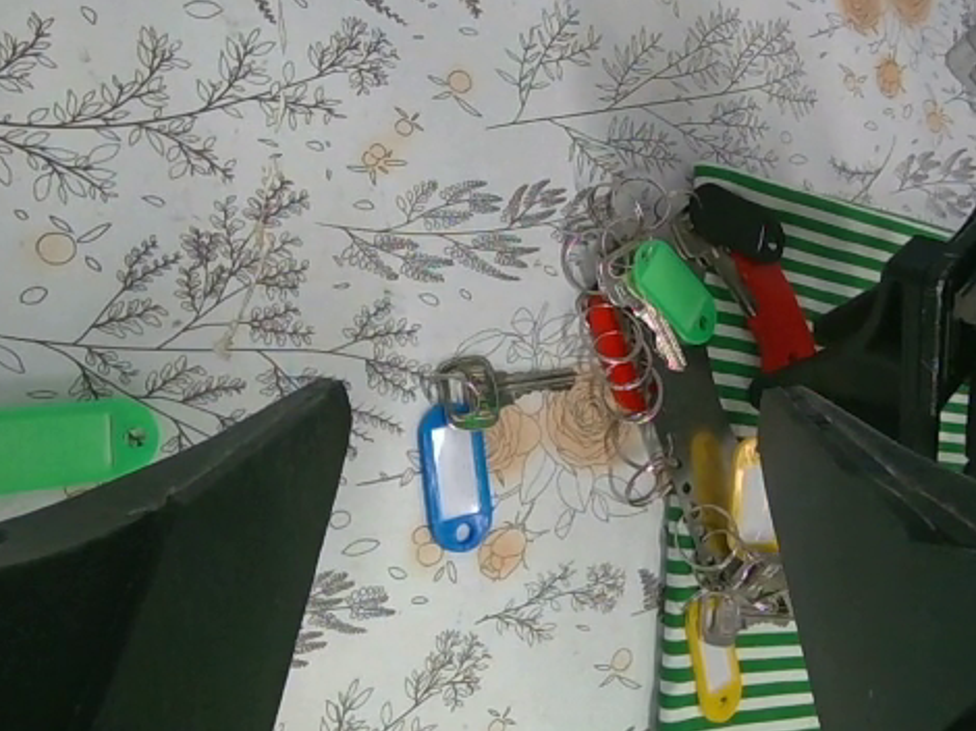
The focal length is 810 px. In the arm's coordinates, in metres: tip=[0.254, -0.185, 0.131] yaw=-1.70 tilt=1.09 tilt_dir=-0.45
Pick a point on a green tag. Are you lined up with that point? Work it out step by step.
Green tag: pixel (21, 447)
Where the gripper would land, going straight down: (350, 402)
Error right in the picture: about -0.085 m
Error up in the picture: about -0.012 m
Picture right, in the arm's axes = (cos(yaw), sin(yaw)) = (cos(-1.70), sin(-1.70)) = (-0.129, -0.992)
Picture up, in the arm's axes = (-sin(yaw), cos(yaw)) = (0.992, -0.129)
Move = error right * picture right + error up * picture up = -0.085 * (-0.129, -0.992) + (-0.012) * (0.992, -0.129) = (-0.001, 0.086) m
Goal = tip + move = (0.254, -0.185) + (-0.001, 0.086) = (0.253, -0.099) m
Distance to move = sqrt((-0.001)^2 + 0.086^2) = 0.086 m
Lined up (within 0.02 m)? 0.086 >= 0.02, so no
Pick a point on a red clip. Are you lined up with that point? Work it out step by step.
Red clip: pixel (783, 337)
Where the gripper would land, going straight down: (350, 402)
Error right in the picture: about 0.172 m
Error up in the picture: about 0.026 m
Picture right, in the arm's axes = (cos(yaw), sin(yaw)) = (cos(-1.70), sin(-1.70)) = (-0.129, -0.992)
Picture up, in the arm's axes = (-sin(yaw), cos(yaw)) = (0.992, -0.129)
Move = error right * picture right + error up * picture up = 0.172 * (-0.129, -0.992) + 0.026 * (0.992, -0.129) = (0.004, -0.174) m
Goal = tip + move = (0.254, -0.185) + (0.004, -0.174) = (0.258, -0.359) m
Distance to move = sqrt(0.004^2 + (-0.174)^2) = 0.174 m
Lined up (within 0.02 m)? 0.174 >= 0.02, so no
